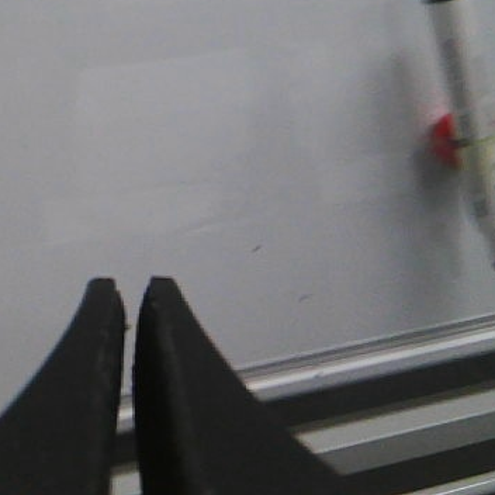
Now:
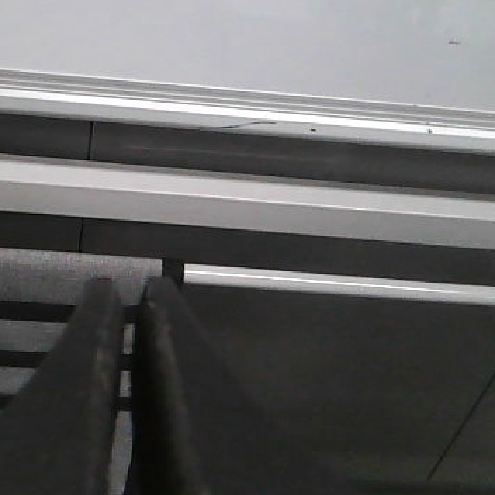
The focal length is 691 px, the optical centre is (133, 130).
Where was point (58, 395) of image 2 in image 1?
on the gripper
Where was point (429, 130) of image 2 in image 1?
[317, 373]
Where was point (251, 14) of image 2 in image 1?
hidden
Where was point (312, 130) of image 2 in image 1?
hidden
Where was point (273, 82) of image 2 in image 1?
hidden
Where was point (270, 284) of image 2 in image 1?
out of view
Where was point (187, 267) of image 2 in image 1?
out of view
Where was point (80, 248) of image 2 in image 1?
out of view
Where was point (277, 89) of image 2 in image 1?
hidden
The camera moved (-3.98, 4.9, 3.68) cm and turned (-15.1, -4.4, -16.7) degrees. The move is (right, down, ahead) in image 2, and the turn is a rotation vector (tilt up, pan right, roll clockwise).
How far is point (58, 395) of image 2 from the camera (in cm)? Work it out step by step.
Same point in image 1: it moves with the camera, so can't triangulate
Depth by eye ≈ 7.7 cm
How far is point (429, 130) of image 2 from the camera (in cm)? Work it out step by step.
Same point in image 1: (317, 373)
Lens distortion: small
With the camera's turn undone = (317, 373) rotated by (15.1, 4.4, 16.7) degrees = (312, 234)
Shift in x = 312 - 429 = -117 px
Pixels from centre = 312 - 133 = 179 px
Depth = (focal length · move right - pixels from centre · move ahead) / shift = (691 · (-3.98) - 179 · 3.68) / (-117) = (-2750.18 - 658.72) / (-117) = -3408.9 / (-117) = 29.1 cm
